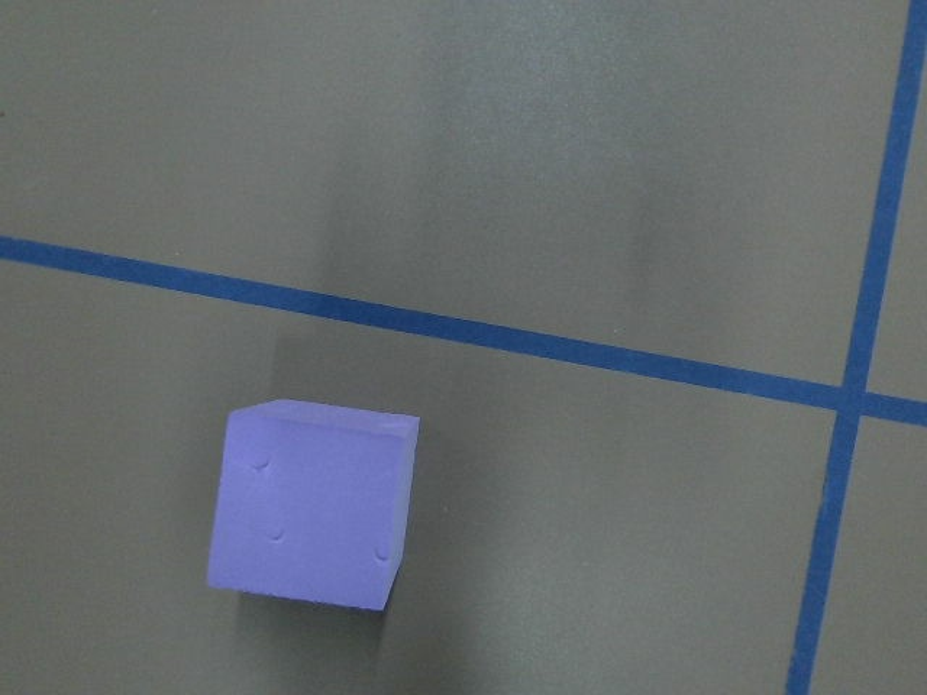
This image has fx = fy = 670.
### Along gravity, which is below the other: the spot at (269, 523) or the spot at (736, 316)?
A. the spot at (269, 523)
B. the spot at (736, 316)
B

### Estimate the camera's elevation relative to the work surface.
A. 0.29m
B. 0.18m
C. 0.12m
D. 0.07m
A

